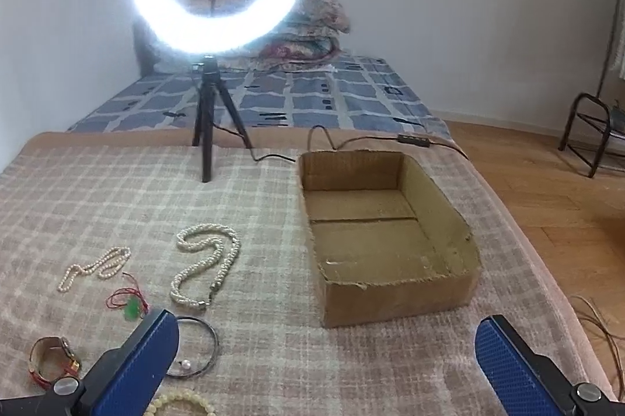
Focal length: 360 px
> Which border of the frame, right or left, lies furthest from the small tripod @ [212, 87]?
Right
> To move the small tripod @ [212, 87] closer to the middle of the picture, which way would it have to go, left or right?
Right
